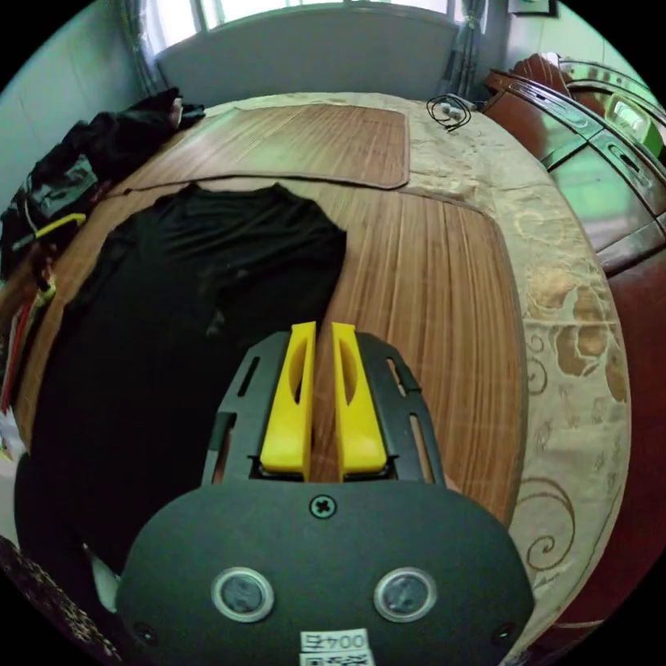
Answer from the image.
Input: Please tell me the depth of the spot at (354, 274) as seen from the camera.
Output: 32.6 centimeters
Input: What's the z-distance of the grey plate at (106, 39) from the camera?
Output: grey plate not found
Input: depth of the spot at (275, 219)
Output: 37.1 centimeters
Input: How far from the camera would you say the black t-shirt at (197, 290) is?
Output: 31.2 centimeters
